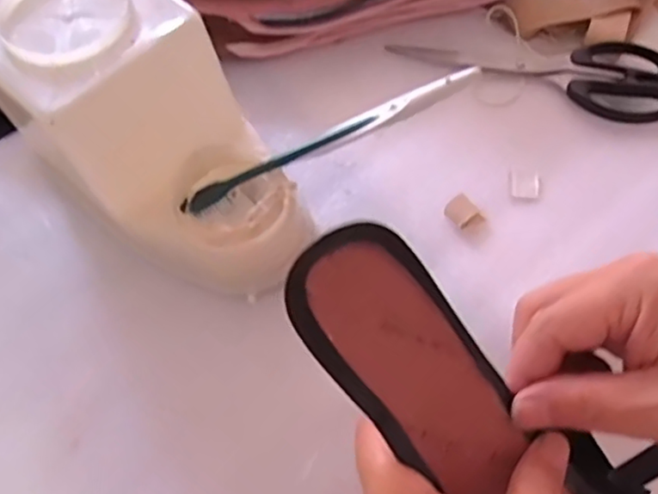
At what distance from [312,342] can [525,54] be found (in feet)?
1.059

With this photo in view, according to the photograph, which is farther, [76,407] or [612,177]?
[612,177]

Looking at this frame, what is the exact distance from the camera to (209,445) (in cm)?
33.9

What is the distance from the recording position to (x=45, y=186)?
44.9cm

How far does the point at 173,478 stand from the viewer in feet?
1.093

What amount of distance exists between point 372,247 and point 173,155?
168 millimetres

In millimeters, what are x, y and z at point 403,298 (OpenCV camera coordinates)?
(30, 20, 239)

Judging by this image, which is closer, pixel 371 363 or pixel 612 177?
pixel 371 363

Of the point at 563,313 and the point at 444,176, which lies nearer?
the point at 563,313

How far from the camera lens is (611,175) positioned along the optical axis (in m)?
0.394

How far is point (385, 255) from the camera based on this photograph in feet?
0.776

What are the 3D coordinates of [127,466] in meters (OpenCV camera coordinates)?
(-0.104, 0.117, 0.337)

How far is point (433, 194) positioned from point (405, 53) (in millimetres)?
131

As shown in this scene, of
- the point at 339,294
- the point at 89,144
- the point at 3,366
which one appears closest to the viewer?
the point at 339,294

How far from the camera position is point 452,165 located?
0.405 meters

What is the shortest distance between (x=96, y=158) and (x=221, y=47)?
166mm

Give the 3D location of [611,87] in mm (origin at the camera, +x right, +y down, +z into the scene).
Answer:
(200, -112, 429)

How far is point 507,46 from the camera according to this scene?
1.523 ft

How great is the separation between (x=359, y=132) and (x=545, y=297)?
0.499 feet

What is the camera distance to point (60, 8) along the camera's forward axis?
0.359 metres

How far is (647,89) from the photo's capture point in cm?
42.4

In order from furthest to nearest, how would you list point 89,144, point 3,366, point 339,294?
point 3,366, point 89,144, point 339,294

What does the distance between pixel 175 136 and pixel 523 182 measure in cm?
21.1
